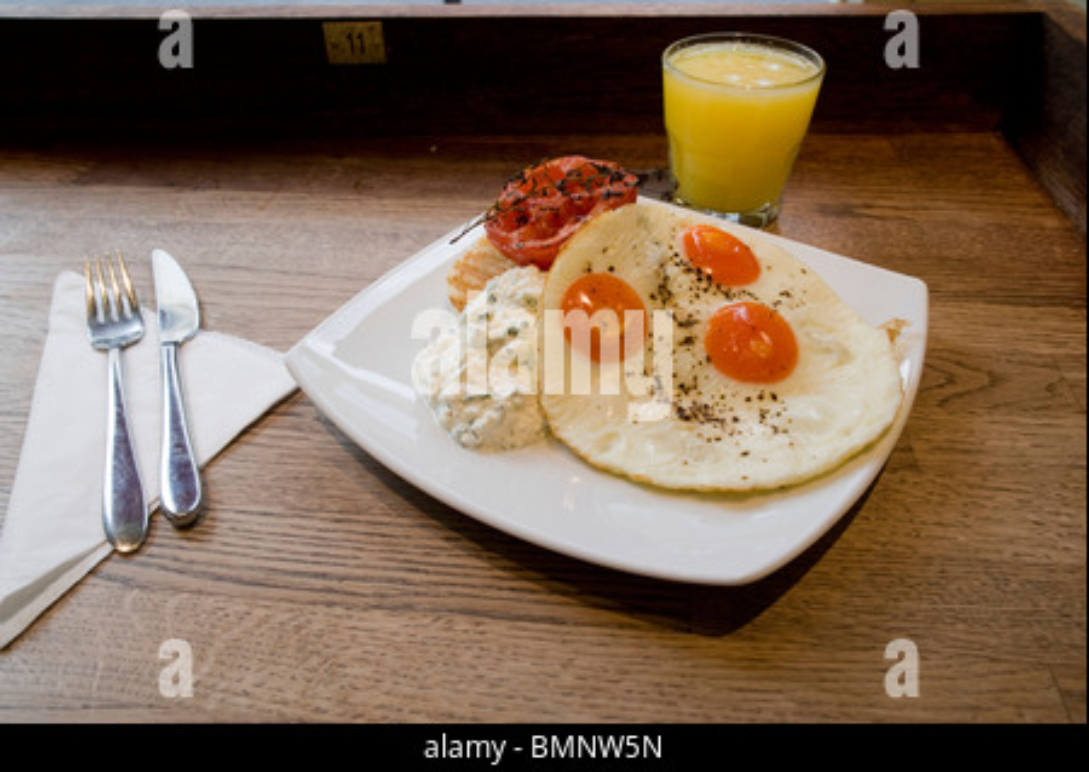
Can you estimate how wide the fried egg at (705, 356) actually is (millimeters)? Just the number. 175
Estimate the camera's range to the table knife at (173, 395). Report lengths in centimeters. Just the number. 46.1
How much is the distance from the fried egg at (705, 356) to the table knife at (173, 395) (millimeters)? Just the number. 263
